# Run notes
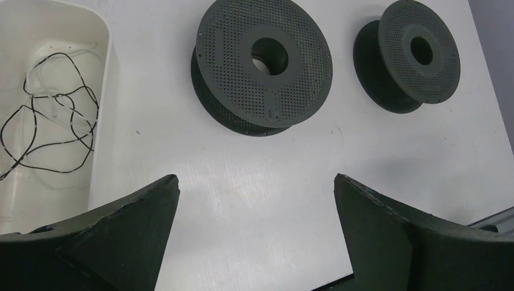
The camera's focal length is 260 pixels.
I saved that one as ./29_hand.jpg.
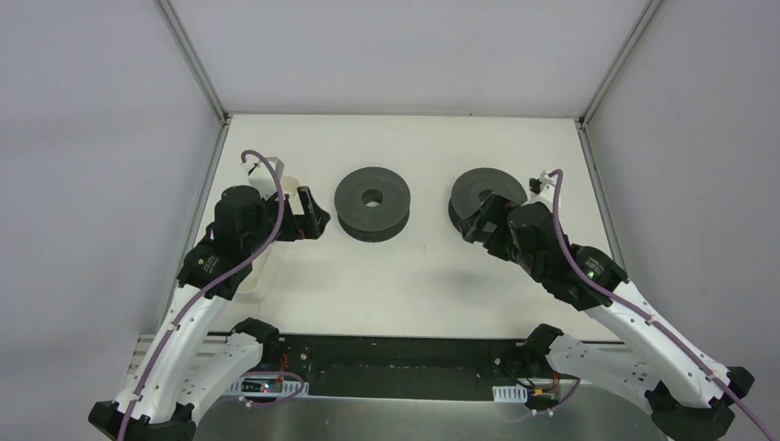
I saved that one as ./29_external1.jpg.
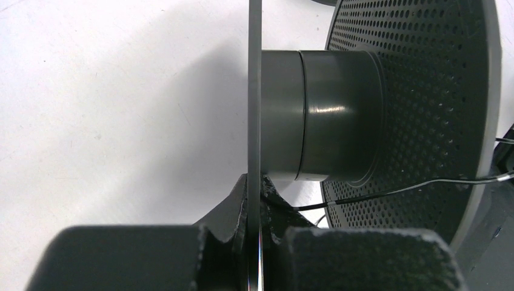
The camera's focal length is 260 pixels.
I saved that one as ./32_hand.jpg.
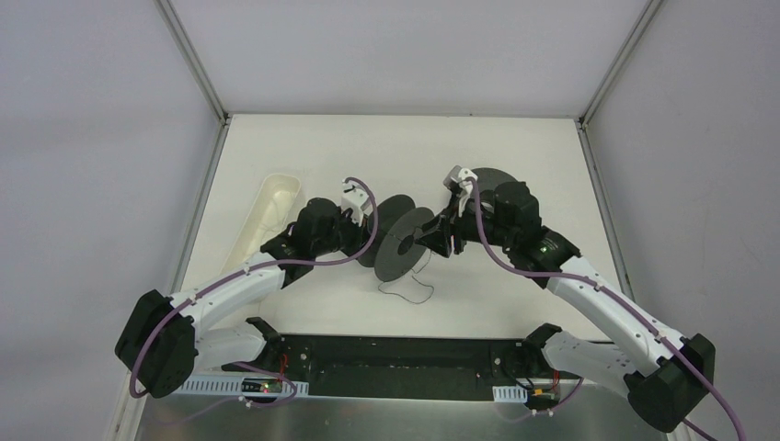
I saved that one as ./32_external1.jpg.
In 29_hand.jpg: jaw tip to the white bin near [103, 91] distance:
211 millimetres
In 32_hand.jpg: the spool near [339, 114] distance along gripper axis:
29 millimetres
